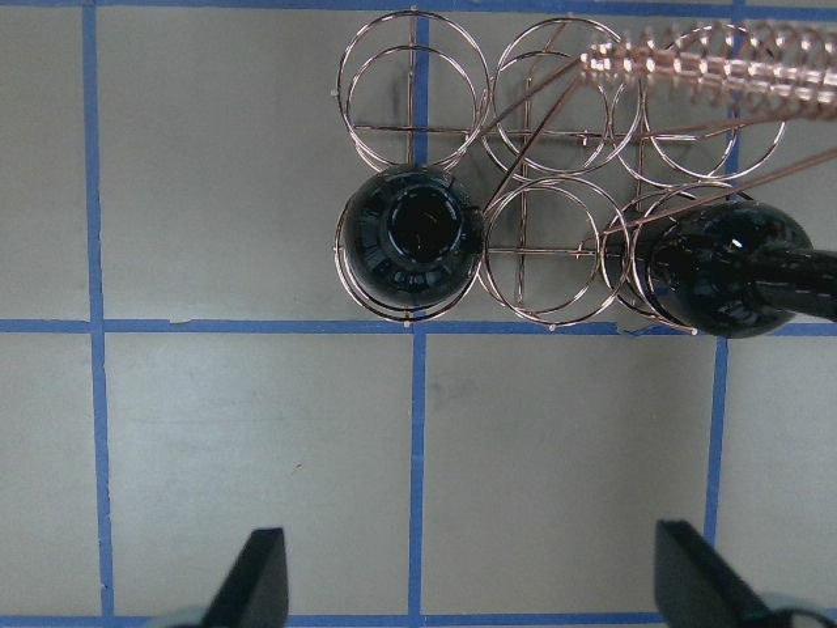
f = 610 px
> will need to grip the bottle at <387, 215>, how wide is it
67 millimetres
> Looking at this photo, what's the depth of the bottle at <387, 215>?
284 millimetres
